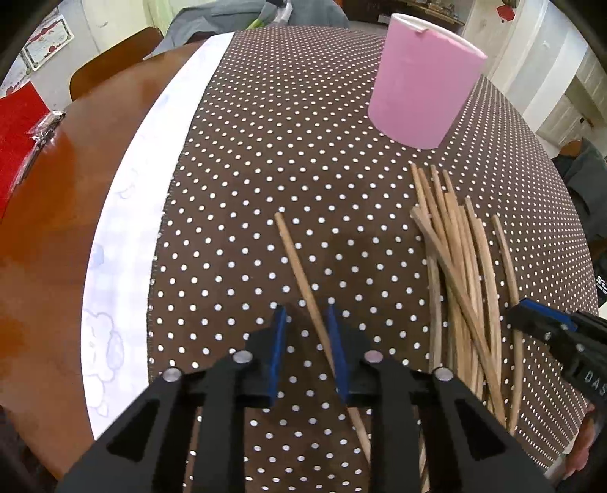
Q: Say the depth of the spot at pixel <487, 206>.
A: About 162mm
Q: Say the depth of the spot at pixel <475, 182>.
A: About 170mm
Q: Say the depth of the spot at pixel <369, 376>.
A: About 66mm
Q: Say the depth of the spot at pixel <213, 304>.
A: About 131mm
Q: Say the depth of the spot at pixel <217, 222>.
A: About 150mm
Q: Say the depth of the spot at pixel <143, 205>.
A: About 154mm
